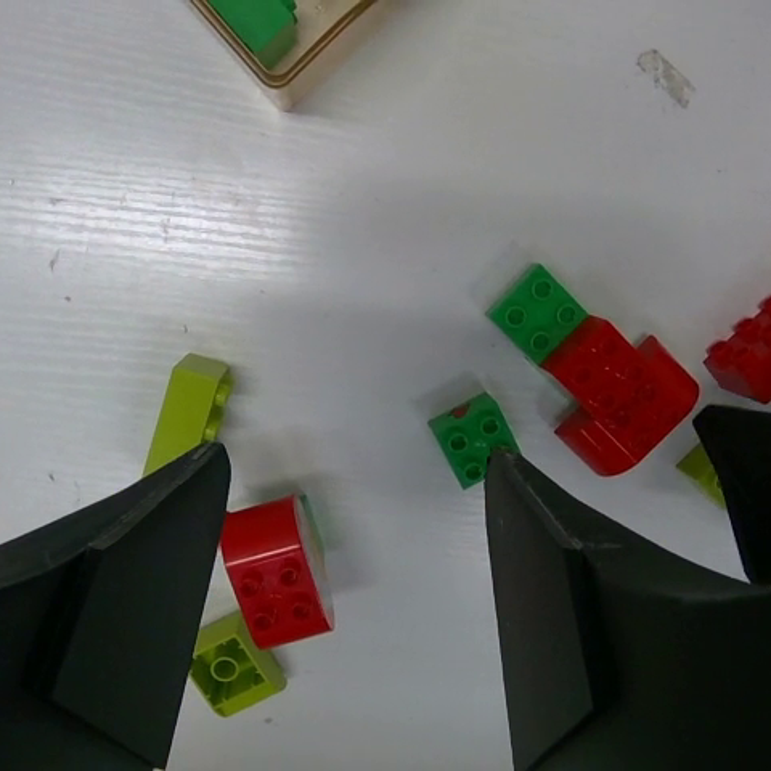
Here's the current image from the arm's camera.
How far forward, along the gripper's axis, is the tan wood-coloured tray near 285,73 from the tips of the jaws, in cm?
12.4 cm.
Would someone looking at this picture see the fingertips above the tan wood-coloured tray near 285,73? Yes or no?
No.
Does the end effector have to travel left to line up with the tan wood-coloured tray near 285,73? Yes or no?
Yes.
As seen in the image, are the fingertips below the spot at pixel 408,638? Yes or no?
No.
